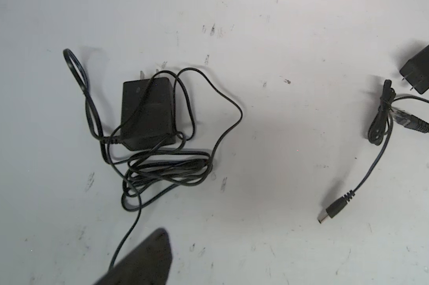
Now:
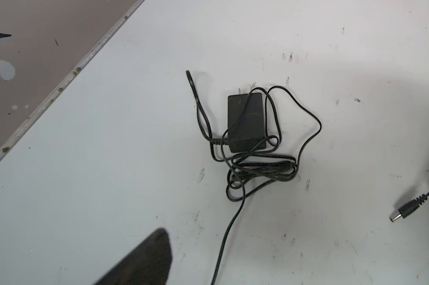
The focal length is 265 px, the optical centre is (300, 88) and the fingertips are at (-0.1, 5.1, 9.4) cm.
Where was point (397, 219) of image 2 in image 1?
[325, 220]
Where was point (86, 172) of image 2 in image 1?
out of view
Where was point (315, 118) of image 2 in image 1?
[235, 104]
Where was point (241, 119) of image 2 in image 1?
[138, 112]
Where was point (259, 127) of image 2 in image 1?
[163, 121]
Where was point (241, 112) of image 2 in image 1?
[139, 103]
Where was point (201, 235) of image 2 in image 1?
[86, 257]
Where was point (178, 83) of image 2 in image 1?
[60, 65]
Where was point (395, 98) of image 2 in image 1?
[328, 78]
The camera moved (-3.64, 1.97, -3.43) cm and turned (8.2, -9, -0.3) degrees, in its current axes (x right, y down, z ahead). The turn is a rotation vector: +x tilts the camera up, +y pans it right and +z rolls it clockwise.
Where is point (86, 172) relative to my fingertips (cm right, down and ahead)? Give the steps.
Match in image 1: out of view, so can't triangulate
Depth by eye ≈ 24.5 cm
Right of the camera ≈ -19.8 cm
Down from the camera ≈ 7.3 cm
From the fingertips = (right, down, depth) - fingertips = (-19.8, 7.3, 24.5) - (-0.1, 5.1, 9.4) = (-19.7, 2.2, 15.1) cm
Between the fingers? no
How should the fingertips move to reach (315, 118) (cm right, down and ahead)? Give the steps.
Match in image 1: (235, 104)
Lens distortion: small
With the camera's turn undone = (235, 104) rotated by (-8.2, 9, 0.3) degrees = (277, 142)
Shift in x = 277 - 315 = -38 px
Pixels from centre = 277 - 300 = -23 px
Depth = (focal length * move right - pixels from centre * move ahead) / shift = (265 * (-3.64) - (-23) * (-3.43)) / (-38) = (-964.6 - 78.89) / (-38) = -1043.49 / (-38) = 27.5 cm
Right of the camera ≈ 1.6 cm
Down from the camera ≈ 2.9 cm
From the fingertips = (right, down, depth) - fingertips = (1.6, 2.9, 27.5) - (-0.1, 5.1, 9.4) = (1.7, -2.2, 18.1) cm
Between the fingers? no
